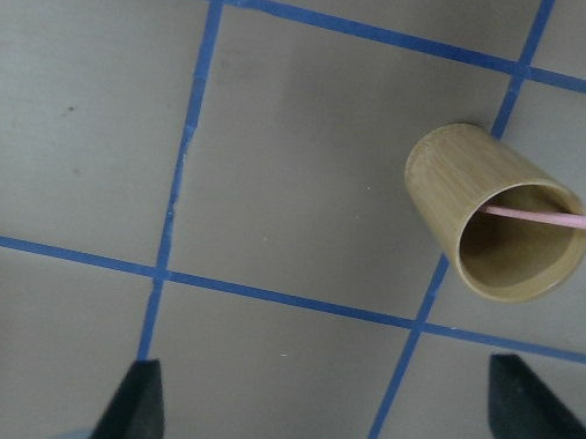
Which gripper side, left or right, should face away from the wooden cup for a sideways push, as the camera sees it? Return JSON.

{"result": "left"}

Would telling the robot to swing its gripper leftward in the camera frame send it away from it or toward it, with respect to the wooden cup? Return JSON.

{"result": "away from it"}

